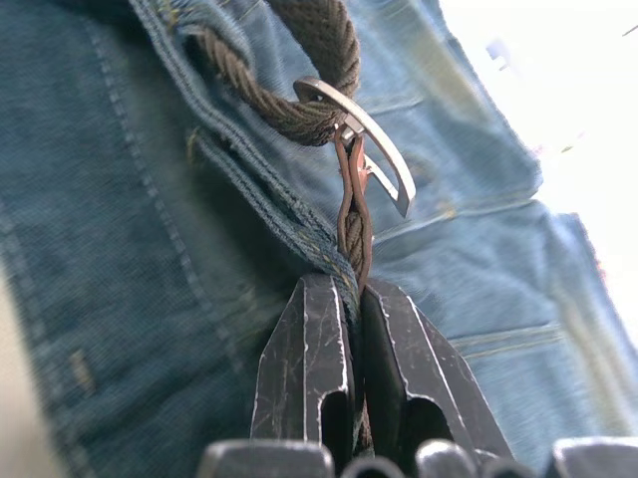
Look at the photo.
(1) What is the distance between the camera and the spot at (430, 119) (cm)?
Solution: Approximately 27.4 centimeters
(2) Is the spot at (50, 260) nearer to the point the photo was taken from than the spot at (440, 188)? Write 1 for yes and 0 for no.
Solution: 1
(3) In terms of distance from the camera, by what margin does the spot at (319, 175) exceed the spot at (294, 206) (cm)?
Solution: Approximately 3.8 centimeters
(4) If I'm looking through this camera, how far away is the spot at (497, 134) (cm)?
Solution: Approximately 30.0 centimeters
